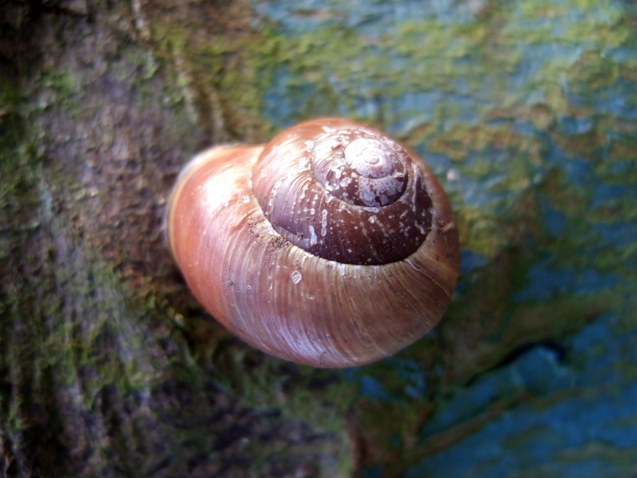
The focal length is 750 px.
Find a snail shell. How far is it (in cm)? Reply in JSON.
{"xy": [318, 243], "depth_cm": 5.2}
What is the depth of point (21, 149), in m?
0.06
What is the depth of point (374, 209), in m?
0.05
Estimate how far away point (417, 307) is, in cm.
5.4
